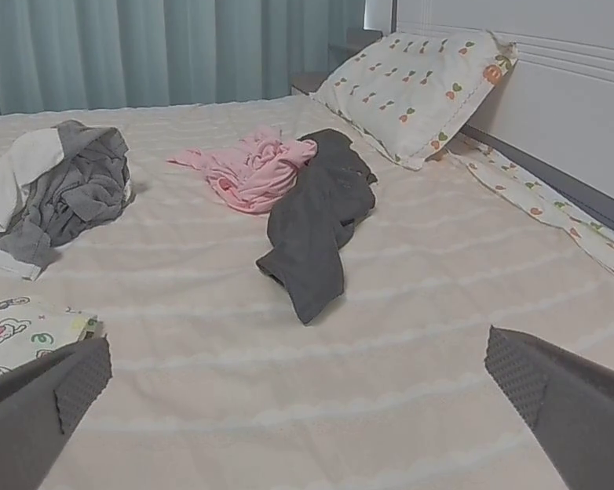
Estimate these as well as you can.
(1) pixel (70, 270) vs pixel (407, 177), which is further away
(A) pixel (407, 177)
(B) pixel (70, 270)
Solution: A
(2) pixel (162, 284) vs pixel (214, 76), which is further away
(A) pixel (214, 76)
(B) pixel (162, 284)
Solution: A
(3) pixel (520, 368) vs pixel (184, 23), which is further away
(A) pixel (184, 23)
(B) pixel (520, 368)
Solution: A
(4) Say the depth of pixel (391, 29).
(A) 74.0 centimetres
(B) 38.1 centimetres
(C) 143.7 centimetres
Solution: C
(5) How far apart are pixel (520, 368) and pixel (214, 76) in real space, point to point?
(A) 174.7 centimetres
(B) 246.3 centimetres
(C) 123.9 centimetres
Solution: A
